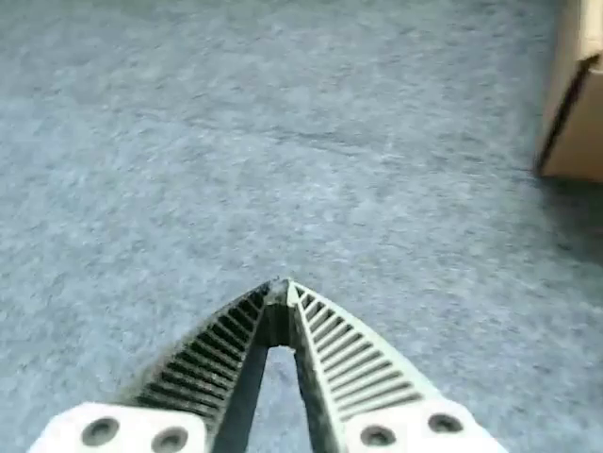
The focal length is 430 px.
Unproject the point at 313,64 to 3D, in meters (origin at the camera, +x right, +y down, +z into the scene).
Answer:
(0.013, -0.113, 0.309)

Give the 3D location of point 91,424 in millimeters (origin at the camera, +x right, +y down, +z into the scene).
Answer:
(-34, 34, 72)

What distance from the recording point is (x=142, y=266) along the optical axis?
249 mm

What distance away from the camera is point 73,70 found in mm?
351

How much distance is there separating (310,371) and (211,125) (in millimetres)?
233

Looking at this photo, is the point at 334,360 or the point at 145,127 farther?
the point at 145,127

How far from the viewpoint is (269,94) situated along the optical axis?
0.30 m

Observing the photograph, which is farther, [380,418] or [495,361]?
[495,361]

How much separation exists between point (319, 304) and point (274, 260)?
128 millimetres

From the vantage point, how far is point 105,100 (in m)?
0.33

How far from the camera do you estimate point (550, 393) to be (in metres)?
0.18

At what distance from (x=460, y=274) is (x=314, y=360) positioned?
14.8 centimetres

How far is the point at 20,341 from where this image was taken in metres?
0.24

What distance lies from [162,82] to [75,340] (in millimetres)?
196

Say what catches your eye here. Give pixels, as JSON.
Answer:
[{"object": "box", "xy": [574, 105]}]

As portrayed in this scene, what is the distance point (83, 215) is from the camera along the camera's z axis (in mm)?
275

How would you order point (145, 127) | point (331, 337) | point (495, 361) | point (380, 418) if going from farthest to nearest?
point (145, 127) → point (495, 361) → point (331, 337) → point (380, 418)

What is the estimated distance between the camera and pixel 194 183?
27.5cm
